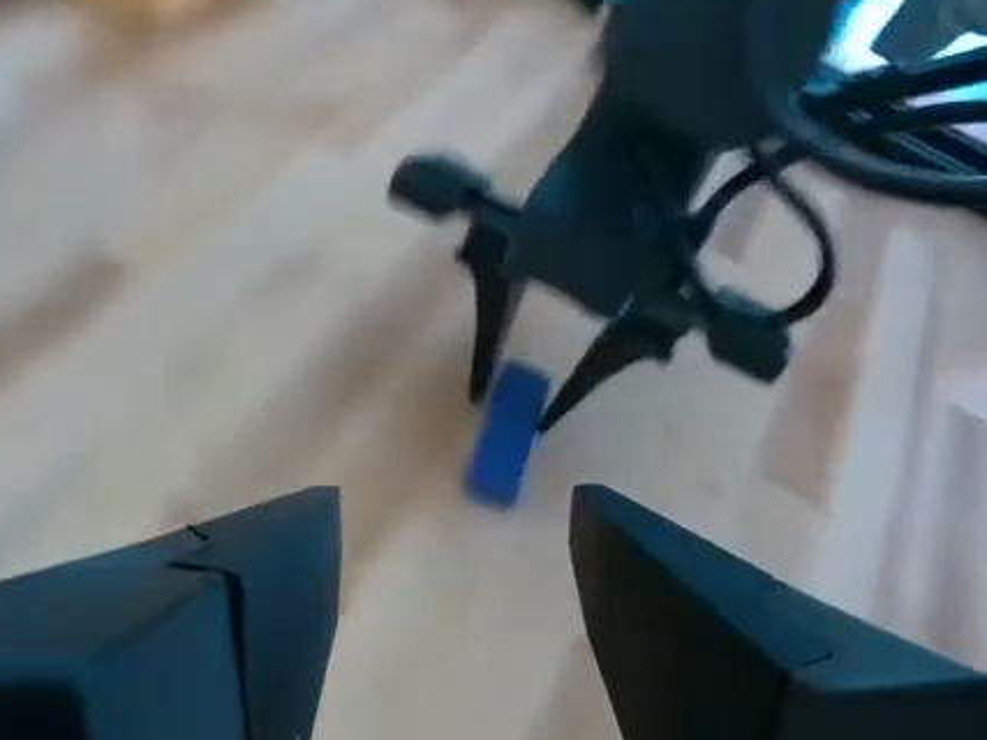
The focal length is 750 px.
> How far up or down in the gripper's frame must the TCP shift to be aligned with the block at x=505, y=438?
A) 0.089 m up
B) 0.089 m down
B
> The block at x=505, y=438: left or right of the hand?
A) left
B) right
B
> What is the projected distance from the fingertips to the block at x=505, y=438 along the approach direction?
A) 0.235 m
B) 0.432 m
A
